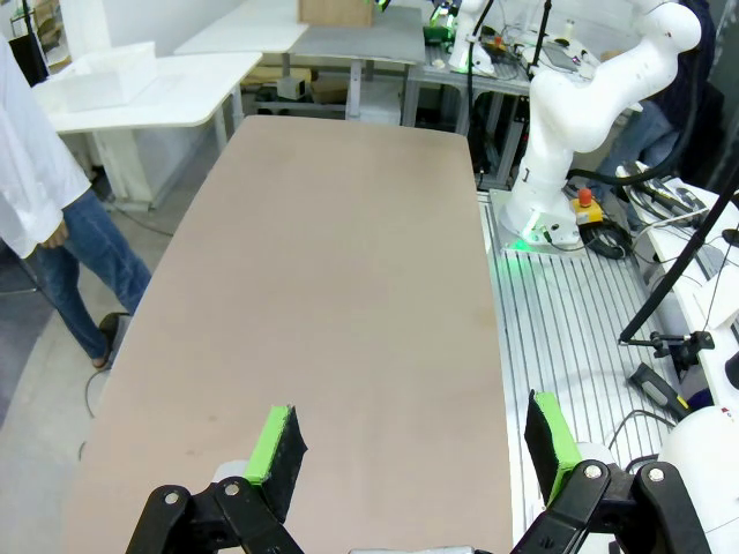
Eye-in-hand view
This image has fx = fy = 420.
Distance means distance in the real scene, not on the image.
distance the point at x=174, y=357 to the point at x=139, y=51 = 1182mm
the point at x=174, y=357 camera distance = 586mm
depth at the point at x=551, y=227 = 989mm
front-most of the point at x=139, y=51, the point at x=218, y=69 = the point at x=139, y=51
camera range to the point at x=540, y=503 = 603mm
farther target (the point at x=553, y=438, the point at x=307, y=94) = the point at x=307, y=94
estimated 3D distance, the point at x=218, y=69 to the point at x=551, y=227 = 1242mm
